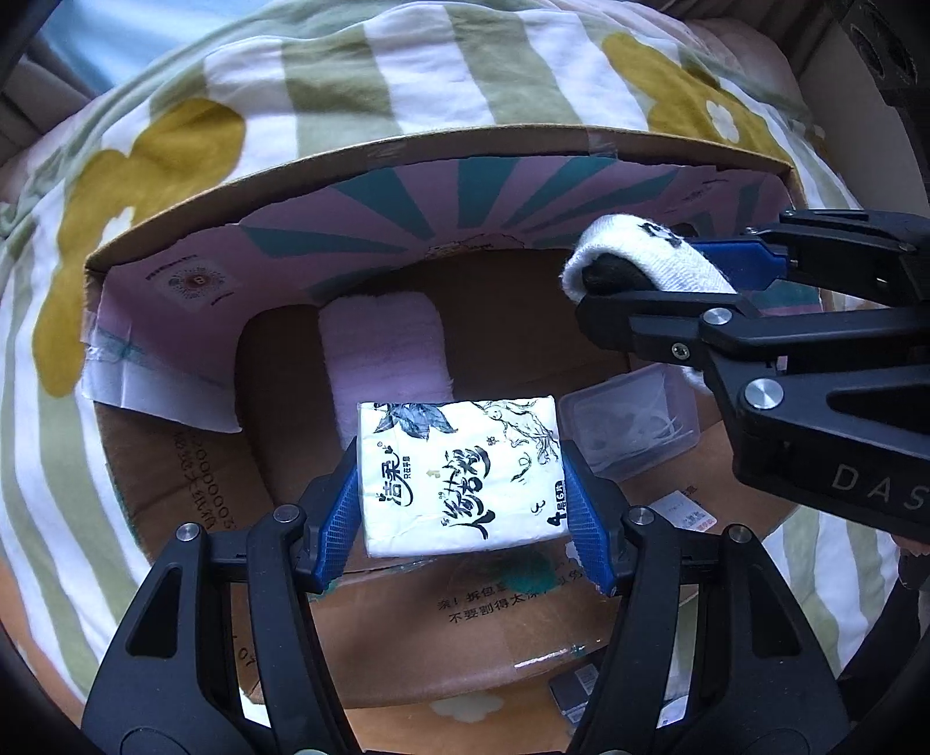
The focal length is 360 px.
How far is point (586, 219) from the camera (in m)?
0.148
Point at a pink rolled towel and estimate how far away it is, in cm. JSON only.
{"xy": [384, 341], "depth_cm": 14.7}
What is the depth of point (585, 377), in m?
0.190
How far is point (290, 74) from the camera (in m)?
0.189
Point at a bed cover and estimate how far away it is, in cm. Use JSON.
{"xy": [372, 76], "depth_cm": 20.8}
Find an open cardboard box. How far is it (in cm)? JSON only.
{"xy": [175, 500], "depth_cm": 9.0}
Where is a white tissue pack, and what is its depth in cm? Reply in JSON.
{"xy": [460, 471], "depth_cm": 9.8}
